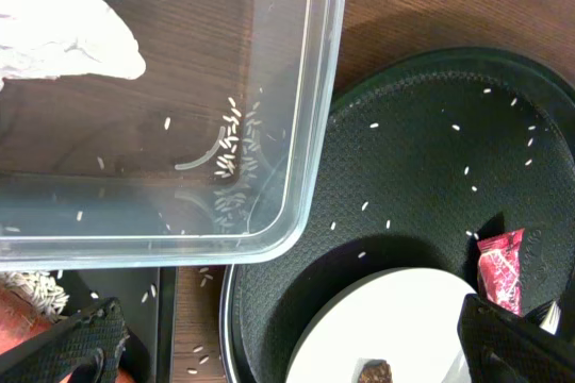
Would tapping the red wrapper at [498, 261] from the left move it closer to the middle of the image?
no
Suppose the red wrapper at [498, 261] stays put and the gripper edges left from the camera's view. Does the gap between them shrink?
no
